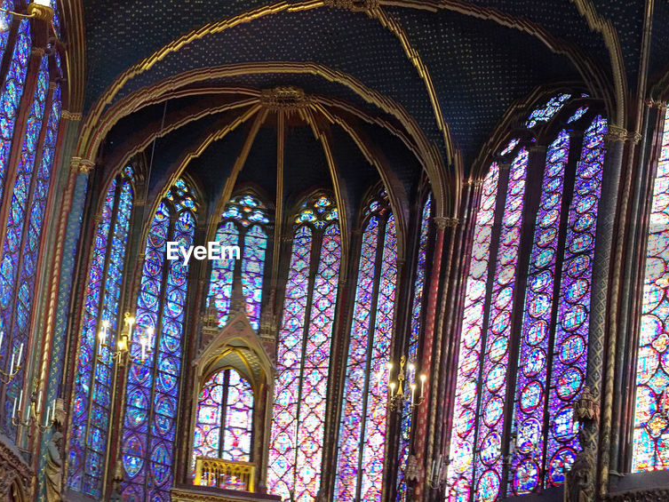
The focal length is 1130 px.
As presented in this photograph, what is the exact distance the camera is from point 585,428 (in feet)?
49.7

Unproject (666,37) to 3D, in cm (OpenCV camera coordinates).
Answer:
(522, -335, 1784)

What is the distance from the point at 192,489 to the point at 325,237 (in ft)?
22.6

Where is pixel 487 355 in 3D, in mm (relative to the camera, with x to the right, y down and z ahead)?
(2521, 1730, 18693)

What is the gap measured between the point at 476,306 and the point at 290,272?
5.90 metres

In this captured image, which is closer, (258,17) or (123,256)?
(258,17)

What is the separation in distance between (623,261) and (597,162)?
2.80 m

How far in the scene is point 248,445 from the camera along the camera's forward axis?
877 inches

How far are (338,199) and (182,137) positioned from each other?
352 centimetres

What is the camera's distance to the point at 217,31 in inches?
756

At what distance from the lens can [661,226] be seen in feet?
54.8

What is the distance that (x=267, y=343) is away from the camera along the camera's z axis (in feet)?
73.7

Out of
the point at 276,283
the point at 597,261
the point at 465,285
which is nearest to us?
the point at 597,261

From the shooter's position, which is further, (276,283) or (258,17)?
(276,283)

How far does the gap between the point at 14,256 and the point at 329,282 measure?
30.5ft

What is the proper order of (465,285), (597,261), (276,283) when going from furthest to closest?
1. (276,283)
2. (465,285)
3. (597,261)

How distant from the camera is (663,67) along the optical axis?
18.1 metres

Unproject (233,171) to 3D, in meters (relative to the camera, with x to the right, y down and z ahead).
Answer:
(-2.13, -1.68, 23.74)

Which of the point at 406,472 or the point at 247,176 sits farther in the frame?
the point at 247,176

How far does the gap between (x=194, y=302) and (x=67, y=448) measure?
517cm

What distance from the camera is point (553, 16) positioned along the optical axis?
1830 cm

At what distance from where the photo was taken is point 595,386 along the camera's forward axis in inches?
606

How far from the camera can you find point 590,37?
1817 centimetres
